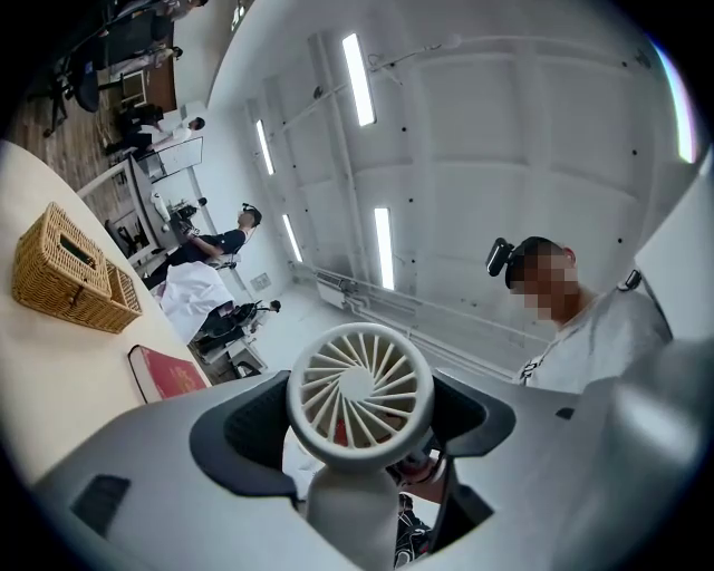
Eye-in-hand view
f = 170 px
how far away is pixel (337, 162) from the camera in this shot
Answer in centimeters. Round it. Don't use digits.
two hundred fifty-six centimetres

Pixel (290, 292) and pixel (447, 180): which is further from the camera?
pixel (290, 292)

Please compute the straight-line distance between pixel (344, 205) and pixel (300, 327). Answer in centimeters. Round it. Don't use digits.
two hundred ninety centimetres

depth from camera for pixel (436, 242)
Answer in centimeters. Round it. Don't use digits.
two hundred fifty-eight centimetres

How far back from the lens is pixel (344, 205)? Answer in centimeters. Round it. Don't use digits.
two hundred ninety-four centimetres

